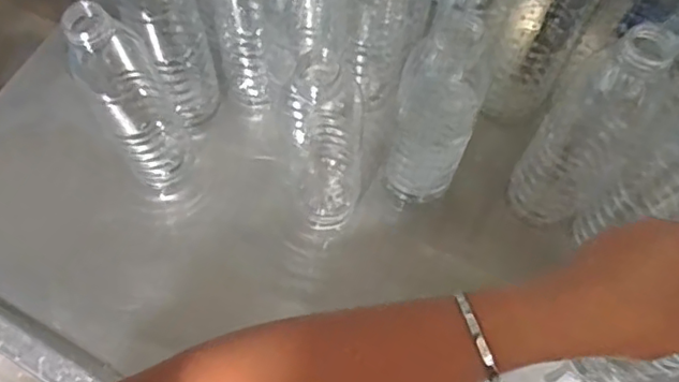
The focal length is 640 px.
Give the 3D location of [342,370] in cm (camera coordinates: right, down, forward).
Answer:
(0.1, 9.3, 32.3)

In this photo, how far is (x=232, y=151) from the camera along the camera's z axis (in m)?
0.609

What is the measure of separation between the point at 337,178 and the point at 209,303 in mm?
160

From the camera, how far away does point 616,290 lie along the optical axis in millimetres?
331

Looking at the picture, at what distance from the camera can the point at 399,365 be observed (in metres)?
0.330

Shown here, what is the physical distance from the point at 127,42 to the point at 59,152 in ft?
0.582

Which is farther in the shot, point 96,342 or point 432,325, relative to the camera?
point 96,342

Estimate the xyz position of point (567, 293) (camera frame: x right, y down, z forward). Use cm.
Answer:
(11.4, 5.2, 32.9)

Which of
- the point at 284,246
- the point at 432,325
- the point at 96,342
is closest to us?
the point at 432,325

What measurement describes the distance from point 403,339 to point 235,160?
324mm

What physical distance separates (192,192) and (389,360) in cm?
32.4

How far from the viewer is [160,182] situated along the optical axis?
1.944ft

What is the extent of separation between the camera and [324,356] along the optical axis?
12.60 inches

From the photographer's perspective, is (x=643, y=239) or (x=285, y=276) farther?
(x=285, y=276)

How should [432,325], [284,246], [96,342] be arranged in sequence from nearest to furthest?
[432,325]
[96,342]
[284,246]

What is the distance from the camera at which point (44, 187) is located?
59.1cm

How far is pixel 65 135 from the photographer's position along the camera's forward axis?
1.947 feet

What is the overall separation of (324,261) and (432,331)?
25.2 centimetres

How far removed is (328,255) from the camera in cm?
57.7

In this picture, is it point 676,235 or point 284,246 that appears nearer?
point 676,235

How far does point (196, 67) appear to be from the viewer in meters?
0.585

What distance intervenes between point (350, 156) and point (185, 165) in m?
0.158

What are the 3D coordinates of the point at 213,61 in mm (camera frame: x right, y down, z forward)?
(-119, -119, 598)
